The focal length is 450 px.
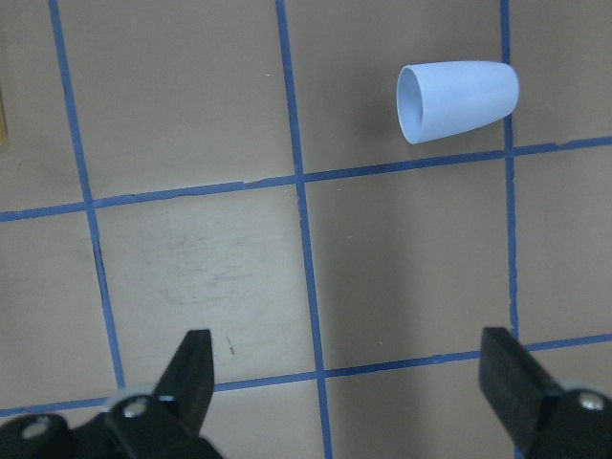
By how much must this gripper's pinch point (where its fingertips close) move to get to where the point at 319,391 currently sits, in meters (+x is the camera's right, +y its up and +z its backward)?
(-0.004, -0.164, -0.394)

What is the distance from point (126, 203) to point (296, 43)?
26.2cm

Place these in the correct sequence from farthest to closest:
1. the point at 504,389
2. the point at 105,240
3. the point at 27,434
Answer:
the point at 105,240, the point at 504,389, the point at 27,434

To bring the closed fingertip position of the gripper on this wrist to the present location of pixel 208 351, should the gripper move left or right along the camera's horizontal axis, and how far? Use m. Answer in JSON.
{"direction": "left", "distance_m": 0.044}

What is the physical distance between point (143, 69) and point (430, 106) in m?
0.309

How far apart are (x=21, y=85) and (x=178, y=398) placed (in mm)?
513

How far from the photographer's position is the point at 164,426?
0.306 feet

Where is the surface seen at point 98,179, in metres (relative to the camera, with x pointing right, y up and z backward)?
(-0.243, 0.055, -0.505)

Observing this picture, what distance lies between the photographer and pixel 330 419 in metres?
0.559

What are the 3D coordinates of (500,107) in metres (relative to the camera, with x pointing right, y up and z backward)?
(0.187, 0.121, -0.447)

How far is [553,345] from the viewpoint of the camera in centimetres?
55.2

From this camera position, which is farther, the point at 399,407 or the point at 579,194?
the point at 399,407

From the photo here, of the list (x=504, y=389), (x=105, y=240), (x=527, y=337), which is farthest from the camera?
(x=527, y=337)

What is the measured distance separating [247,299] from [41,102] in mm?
317

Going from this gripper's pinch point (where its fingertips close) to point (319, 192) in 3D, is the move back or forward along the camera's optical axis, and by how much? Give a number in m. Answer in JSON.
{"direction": "forward", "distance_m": 0.355}

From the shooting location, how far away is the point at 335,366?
0.548 m

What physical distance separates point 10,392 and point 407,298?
49.5 cm

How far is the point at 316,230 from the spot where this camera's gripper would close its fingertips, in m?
0.364

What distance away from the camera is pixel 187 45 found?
0.485 m

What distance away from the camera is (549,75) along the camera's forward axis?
501mm

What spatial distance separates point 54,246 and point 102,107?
16.9 cm

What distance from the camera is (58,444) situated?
3.62 inches

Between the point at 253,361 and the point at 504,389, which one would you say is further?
the point at 253,361

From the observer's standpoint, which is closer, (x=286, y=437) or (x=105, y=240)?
(x=105, y=240)

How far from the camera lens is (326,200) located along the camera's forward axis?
0.516 metres

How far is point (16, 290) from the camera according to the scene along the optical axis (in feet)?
1.711

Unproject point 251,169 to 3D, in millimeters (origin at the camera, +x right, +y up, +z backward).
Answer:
(-70, 66, -508)
